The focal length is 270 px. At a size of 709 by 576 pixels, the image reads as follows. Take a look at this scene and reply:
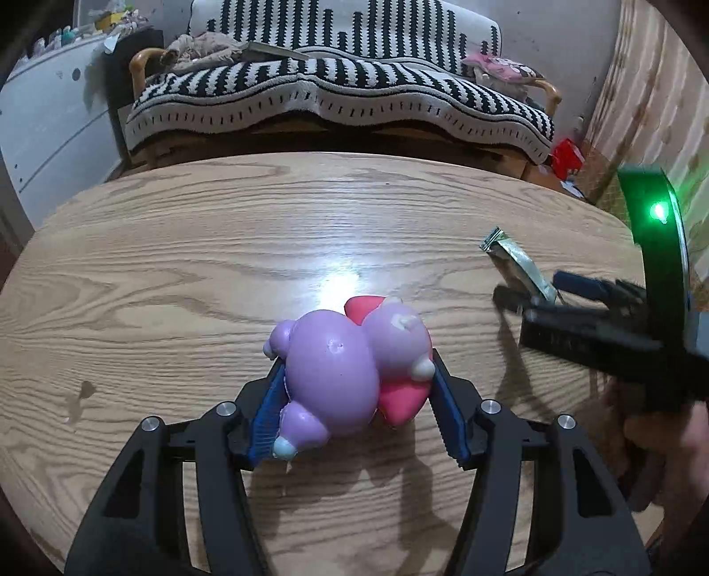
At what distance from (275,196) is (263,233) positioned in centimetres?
5.2

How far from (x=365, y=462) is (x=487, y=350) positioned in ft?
0.349

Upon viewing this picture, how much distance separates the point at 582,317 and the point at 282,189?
10.10 inches

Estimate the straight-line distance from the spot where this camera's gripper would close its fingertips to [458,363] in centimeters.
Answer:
7.1

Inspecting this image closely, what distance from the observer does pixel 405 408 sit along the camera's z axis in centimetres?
9.3

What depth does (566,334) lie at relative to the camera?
0.343ft

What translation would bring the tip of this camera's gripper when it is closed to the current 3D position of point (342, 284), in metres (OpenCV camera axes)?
(-0.008, -0.037, 0.053)

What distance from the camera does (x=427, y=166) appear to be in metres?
0.305

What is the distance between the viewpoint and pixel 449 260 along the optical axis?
21.0 centimetres

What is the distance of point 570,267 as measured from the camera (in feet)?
0.765

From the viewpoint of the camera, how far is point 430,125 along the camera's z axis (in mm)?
753

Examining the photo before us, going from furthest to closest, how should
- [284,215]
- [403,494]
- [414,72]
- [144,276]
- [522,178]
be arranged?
[522,178] > [414,72] > [284,215] > [144,276] > [403,494]

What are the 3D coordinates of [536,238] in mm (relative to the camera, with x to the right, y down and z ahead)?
(203, -55, 252)

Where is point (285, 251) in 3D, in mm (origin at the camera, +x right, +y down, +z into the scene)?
(-52, -27, 195)

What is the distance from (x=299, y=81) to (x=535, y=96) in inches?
41.66

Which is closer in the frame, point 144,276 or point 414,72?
point 144,276

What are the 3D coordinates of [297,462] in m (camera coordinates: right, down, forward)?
(-0.029, 0.088, 0.114)

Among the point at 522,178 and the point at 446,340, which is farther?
the point at 522,178

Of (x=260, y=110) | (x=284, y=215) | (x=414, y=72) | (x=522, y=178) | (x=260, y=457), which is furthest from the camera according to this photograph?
(x=522, y=178)

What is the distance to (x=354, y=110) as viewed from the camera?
2.268 feet

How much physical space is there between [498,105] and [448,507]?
1.092 m

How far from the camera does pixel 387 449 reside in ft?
0.404

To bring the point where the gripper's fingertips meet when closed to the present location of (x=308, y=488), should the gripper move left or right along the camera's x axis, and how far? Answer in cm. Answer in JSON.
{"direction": "left", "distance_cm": 2.3}

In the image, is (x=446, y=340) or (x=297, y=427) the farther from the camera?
(x=446, y=340)

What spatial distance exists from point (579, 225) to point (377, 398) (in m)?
0.415

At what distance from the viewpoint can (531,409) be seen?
0.139m

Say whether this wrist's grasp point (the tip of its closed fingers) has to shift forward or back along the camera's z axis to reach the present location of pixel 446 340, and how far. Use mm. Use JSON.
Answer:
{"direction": "forward", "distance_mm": 36}
